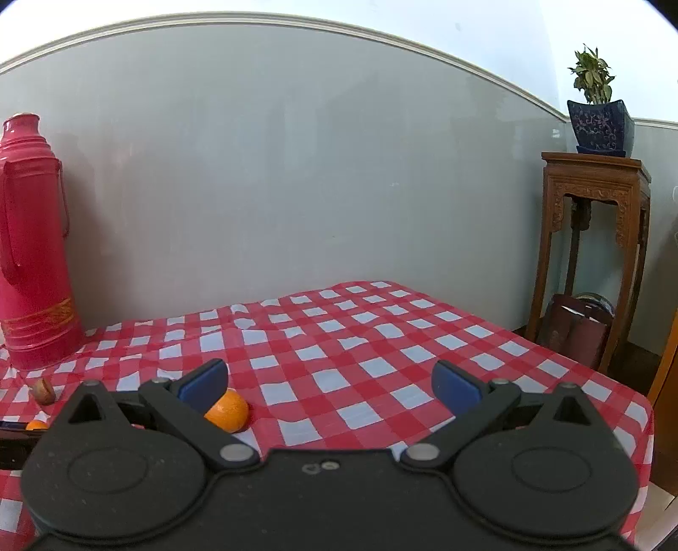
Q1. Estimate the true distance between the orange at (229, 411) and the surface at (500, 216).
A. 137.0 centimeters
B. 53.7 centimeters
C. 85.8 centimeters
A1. C

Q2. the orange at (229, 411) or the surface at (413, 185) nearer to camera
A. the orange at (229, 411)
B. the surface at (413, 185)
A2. A

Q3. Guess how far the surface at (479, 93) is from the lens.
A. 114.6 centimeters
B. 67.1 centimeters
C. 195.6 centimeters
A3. B

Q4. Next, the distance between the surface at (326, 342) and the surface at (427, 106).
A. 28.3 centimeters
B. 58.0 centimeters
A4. B

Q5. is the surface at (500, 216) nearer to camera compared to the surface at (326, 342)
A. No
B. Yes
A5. A

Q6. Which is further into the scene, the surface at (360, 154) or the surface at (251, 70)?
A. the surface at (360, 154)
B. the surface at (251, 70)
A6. A

